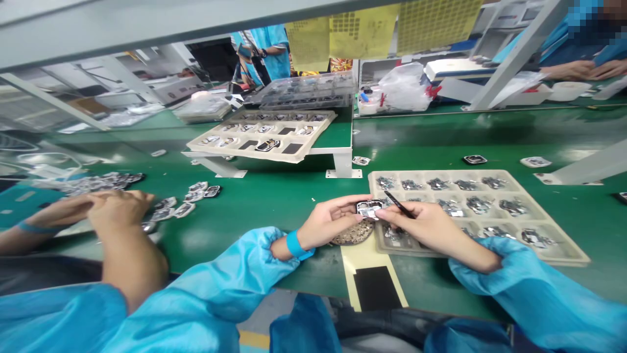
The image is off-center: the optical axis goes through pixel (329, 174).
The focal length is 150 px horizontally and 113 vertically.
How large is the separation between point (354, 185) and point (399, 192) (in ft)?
0.40

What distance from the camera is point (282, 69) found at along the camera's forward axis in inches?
45.36

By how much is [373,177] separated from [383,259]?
8.69 inches

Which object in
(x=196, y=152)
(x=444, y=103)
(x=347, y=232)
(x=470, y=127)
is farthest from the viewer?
(x=470, y=127)

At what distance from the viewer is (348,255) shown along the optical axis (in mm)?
285

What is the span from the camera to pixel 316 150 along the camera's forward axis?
12.06 inches

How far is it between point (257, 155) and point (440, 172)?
41.5 cm

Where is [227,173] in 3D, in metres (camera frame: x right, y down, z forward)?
(-0.313, -0.005, 0.467)

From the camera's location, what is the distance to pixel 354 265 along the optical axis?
0.27 metres

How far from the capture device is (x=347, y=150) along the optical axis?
1.021 feet

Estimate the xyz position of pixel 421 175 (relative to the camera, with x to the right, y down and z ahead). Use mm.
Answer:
(223, 2, 370)

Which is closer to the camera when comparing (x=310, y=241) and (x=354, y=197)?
(x=310, y=241)

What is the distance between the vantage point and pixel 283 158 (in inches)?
11.04

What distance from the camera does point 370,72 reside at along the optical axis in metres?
2.63

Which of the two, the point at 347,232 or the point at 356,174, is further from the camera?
the point at 356,174

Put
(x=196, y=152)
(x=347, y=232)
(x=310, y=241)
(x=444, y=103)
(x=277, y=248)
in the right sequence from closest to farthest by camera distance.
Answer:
1. (x=310, y=241)
2. (x=277, y=248)
3. (x=347, y=232)
4. (x=196, y=152)
5. (x=444, y=103)

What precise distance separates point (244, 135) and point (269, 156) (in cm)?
13.3

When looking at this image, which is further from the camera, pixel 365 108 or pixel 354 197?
pixel 365 108

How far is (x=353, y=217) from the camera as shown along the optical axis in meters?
0.23

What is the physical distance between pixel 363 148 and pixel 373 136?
0.322 ft

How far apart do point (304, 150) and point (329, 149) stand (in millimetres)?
52

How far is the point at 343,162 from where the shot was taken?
1.156 feet

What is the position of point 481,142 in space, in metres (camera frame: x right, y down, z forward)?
(0.800, -0.225, 0.799)
